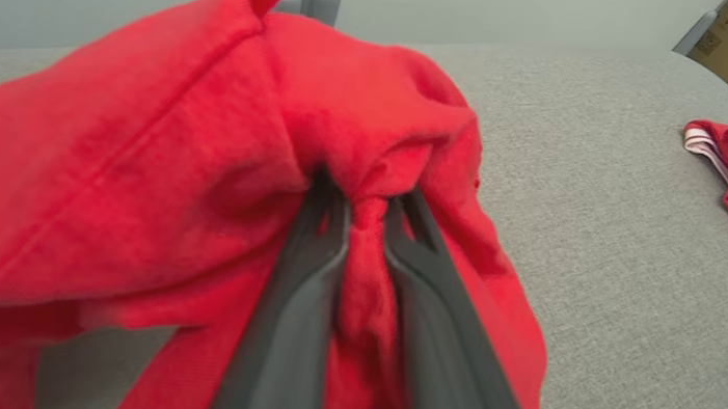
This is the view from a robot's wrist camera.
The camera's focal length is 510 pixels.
the spot at (55,405) depth from viewpoint: 177 millimeters
depth reading for the spot at (459,58): 388 millimeters
the spot at (698,359) z-depth: 280 millimeters
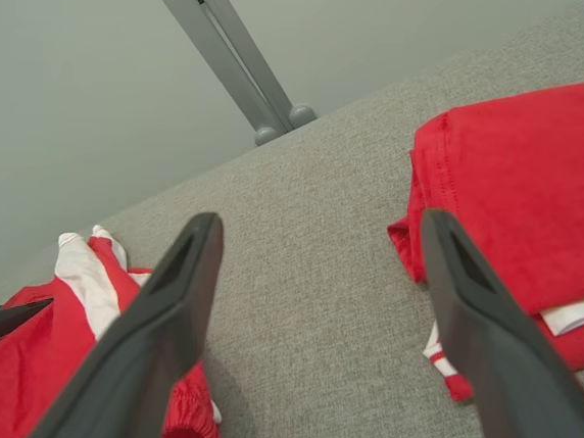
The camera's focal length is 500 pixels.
the spot at (471,209) depth from viewpoint: 231 millimeters
depth reading for the spot at (82,410): 67 millimeters
the spot at (399,263) z-depth: 271 millimeters
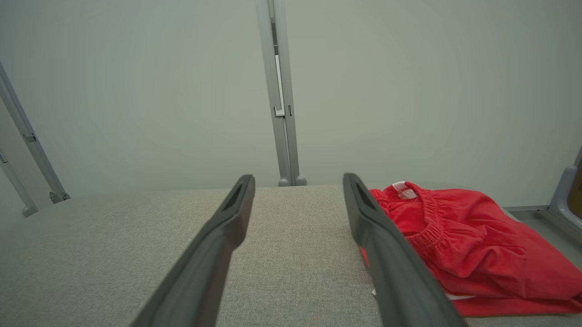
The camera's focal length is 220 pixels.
the garment seen at (473,245) depth from viewpoint: 205 millimeters
depth reading for the spot at (466,205): 245 millimeters
the spot at (404,179) z-depth: 746 millimeters
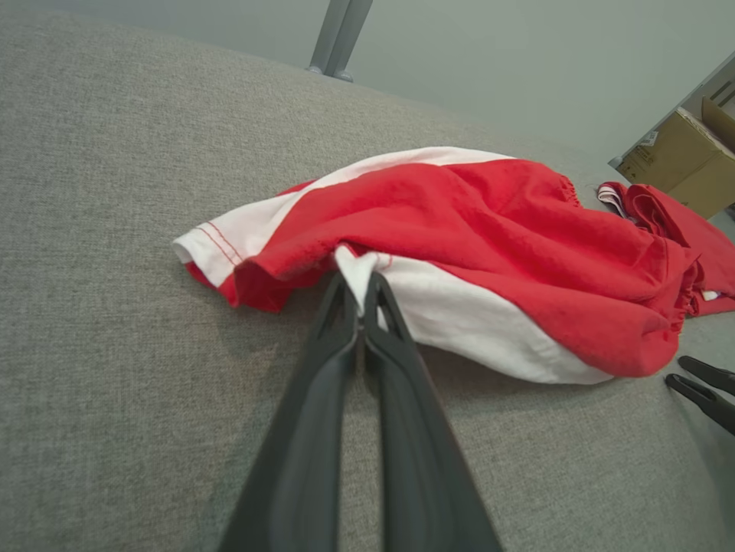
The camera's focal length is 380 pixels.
the cardboard box seen at (697,156) depth from viewpoint: 891 millimeters
depth reading for the spot at (182,372): 128 millimeters
the spot at (148,407) z-depth: 118 millimeters
